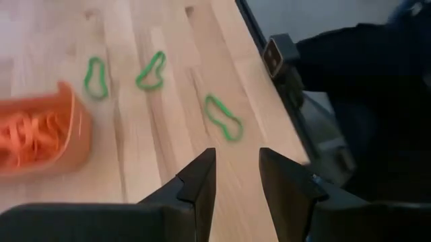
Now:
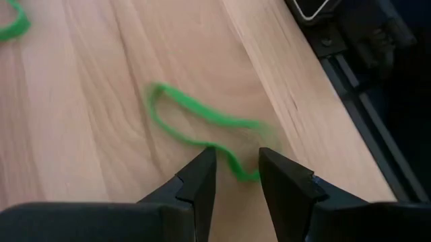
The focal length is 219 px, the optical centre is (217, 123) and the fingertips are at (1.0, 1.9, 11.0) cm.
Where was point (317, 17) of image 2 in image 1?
[275, 76]
